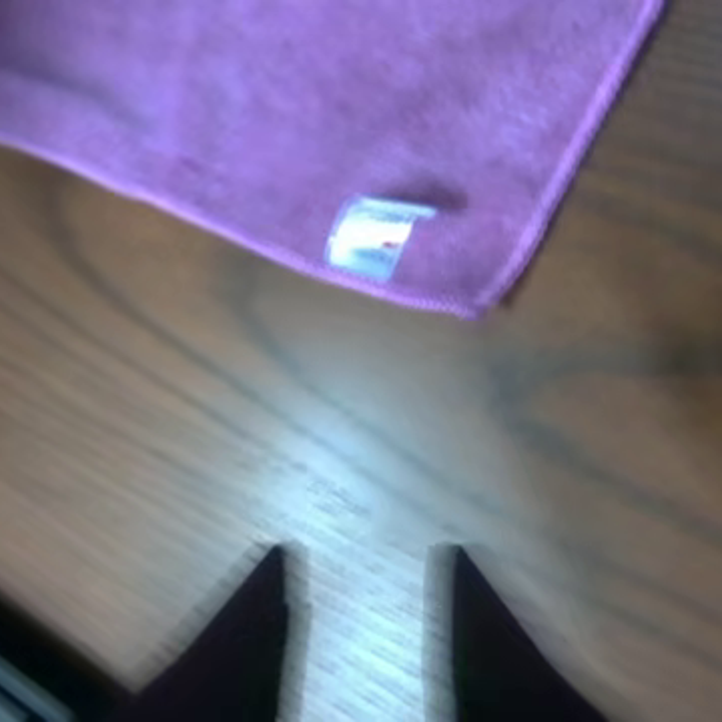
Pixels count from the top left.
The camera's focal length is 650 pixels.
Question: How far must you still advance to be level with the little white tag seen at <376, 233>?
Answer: About 118 mm.

